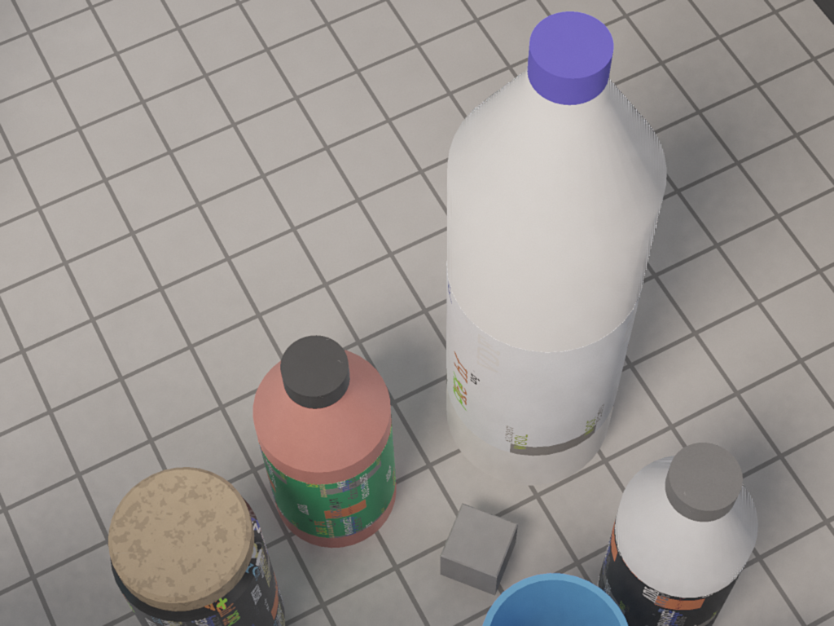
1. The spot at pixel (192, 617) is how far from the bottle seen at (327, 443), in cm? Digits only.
9.7
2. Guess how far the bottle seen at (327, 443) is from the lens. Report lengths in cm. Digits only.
67.7
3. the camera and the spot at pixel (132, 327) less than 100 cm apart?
Yes
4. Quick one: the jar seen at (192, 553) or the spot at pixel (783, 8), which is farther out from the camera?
spot at pixel (783, 8)
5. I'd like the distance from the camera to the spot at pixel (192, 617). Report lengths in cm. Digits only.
63.9
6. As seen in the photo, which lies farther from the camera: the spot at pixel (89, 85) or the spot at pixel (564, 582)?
spot at pixel (89, 85)
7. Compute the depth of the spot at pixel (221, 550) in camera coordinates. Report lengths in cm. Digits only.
63.3
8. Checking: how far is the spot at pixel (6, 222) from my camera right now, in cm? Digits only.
87.1
